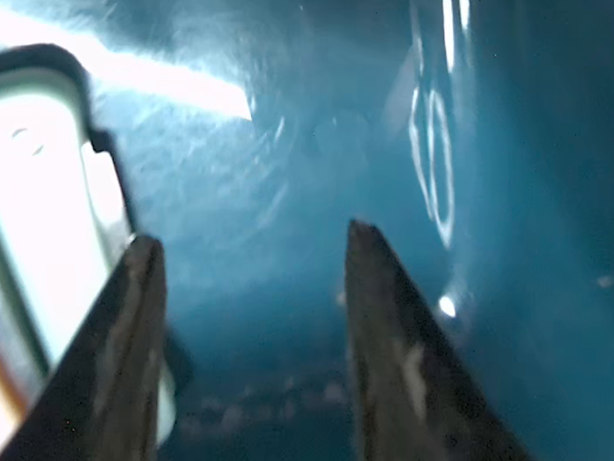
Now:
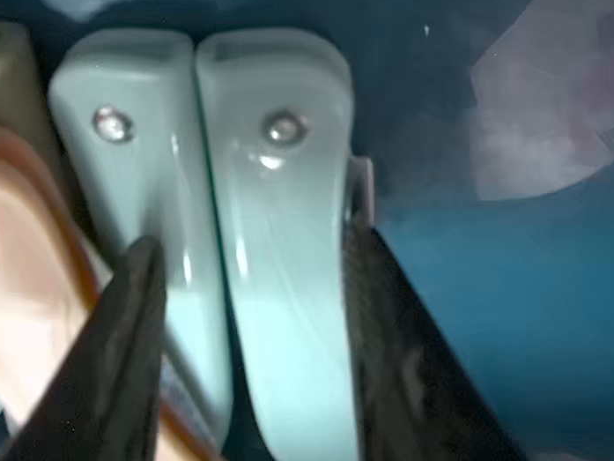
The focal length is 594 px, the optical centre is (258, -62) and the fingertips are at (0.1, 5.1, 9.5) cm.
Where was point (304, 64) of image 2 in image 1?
[38, 89]
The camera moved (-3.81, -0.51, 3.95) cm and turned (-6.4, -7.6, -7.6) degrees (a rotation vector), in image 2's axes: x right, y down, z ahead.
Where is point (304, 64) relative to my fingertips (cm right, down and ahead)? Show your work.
In image 1: (38, 89)
Lens distortion: small
Corrected for the turn = (38, 89) rotated by (6.4, 7.6, 7.6) degrees = (114, -8)
Parallax in x = 114 − 304 = -190 px
Pixels from centre = 114 − 258 = -144 px
Depth = (focal length × move right − pixels from centre × move ahead) / parallax = (594 × (-3.81) − (-144) × 3.95) / (-190) = (-2263.14 − (-568.8)) / (-190) = -1694.34 / (-190) = 8.9 cm
Right of the camera = (x − centre x) × depth / focal length = (304 − 258) × 8.9 / 594 = 0.7 cm
Down from the camera = (y − centre y) × depth / focal length = (64 − (-62)) × 8.9 / 594 = 1.9 cm
From the fingertips = (right, down, depth) − fingertips = (0.7, 1.9, 8.9) − (0.1, 5.1, 9.5) = (0.6, -3.2, -0.6) cm
Is that point where the fingertips would close? no
